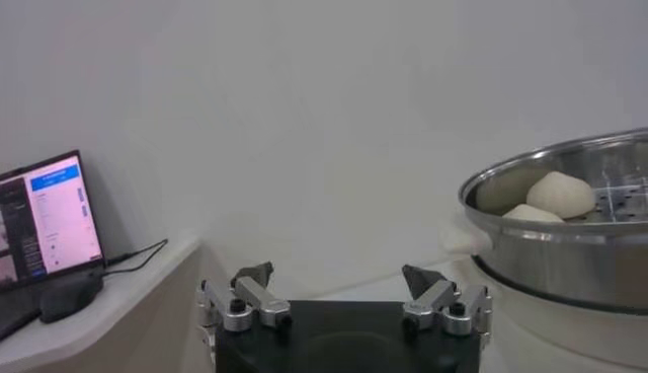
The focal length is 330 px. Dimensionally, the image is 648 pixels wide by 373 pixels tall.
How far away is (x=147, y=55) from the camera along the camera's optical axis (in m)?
0.644

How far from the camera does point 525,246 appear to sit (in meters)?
0.295

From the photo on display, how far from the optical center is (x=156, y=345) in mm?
777

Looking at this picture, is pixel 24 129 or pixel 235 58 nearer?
pixel 235 58

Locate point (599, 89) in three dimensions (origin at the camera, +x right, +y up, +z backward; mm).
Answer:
(498, 178, -599)

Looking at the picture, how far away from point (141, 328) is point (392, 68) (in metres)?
0.796

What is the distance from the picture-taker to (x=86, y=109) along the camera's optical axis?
2.204 ft

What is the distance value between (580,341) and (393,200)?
41.2cm

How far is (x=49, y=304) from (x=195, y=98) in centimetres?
41.3

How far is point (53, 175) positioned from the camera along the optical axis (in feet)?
2.234

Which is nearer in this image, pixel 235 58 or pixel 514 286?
pixel 514 286

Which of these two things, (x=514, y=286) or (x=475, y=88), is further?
(x=475, y=88)

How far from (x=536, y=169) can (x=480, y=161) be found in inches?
7.41

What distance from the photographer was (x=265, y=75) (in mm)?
641

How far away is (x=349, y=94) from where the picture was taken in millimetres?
640

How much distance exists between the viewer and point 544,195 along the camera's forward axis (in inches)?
16.89

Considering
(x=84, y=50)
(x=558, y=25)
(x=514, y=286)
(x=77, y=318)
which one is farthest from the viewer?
(x=84, y=50)

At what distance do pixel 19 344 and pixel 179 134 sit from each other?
0.407 m

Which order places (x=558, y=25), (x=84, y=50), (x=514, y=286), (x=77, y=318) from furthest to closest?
1. (x=84, y=50)
2. (x=558, y=25)
3. (x=77, y=318)
4. (x=514, y=286)

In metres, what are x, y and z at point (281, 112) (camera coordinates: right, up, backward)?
(-0.086, 0.148, -0.653)

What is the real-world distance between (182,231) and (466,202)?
0.576 meters

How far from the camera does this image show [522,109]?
2.046ft

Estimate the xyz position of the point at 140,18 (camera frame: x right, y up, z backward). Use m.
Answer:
(-0.355, 0.323, -0.631)
